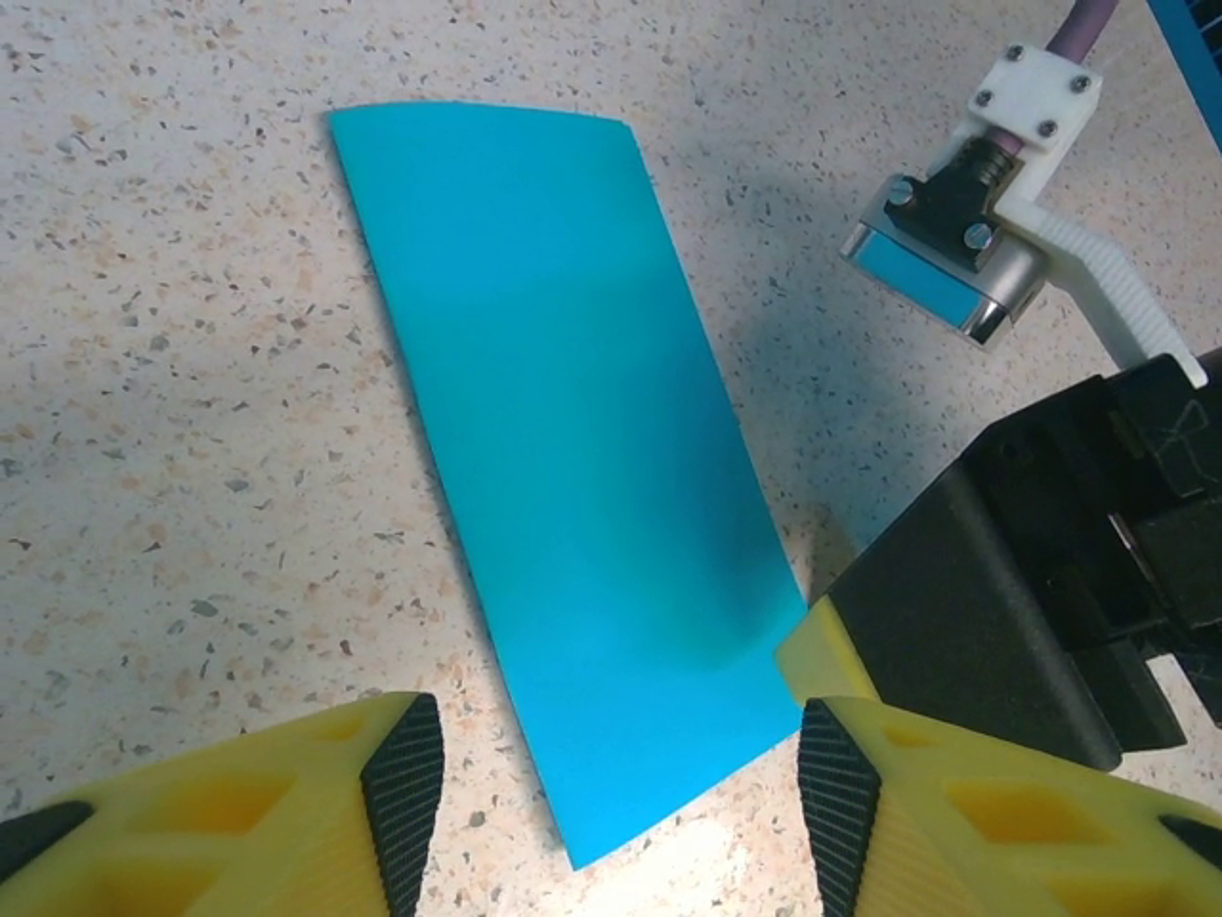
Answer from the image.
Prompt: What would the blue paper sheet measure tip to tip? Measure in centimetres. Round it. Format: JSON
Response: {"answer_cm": 20}

